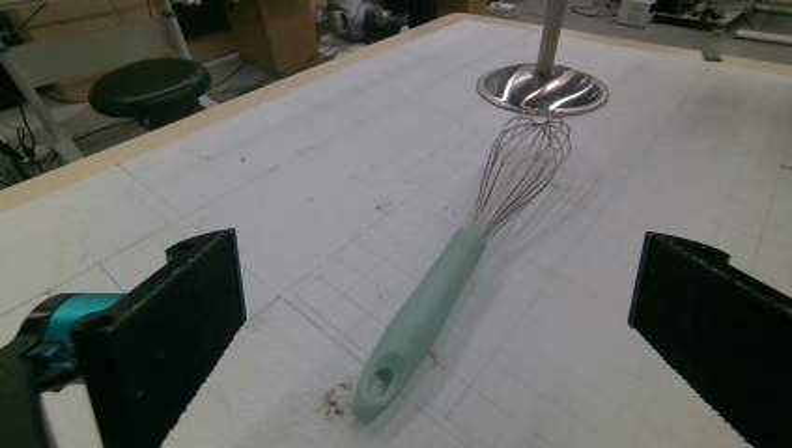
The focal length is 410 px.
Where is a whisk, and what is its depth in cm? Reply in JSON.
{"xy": [531, 148], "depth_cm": 38.3}
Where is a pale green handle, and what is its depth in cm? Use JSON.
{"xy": [408, 338], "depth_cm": 20.7}
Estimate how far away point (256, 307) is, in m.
0.25
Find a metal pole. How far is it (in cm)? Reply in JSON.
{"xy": [553, 23], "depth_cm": 43.2}
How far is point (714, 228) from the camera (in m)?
0.29
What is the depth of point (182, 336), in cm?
7.0
